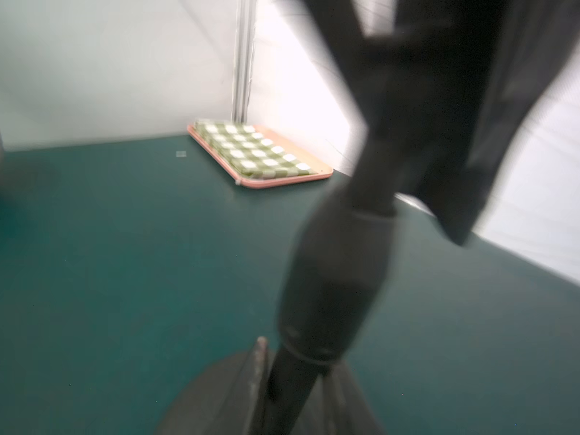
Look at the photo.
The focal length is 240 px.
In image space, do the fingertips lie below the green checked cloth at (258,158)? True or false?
true
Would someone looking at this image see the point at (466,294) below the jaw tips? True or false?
false
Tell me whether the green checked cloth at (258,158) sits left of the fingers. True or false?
true
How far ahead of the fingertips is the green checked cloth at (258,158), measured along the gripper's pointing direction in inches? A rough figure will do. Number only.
17
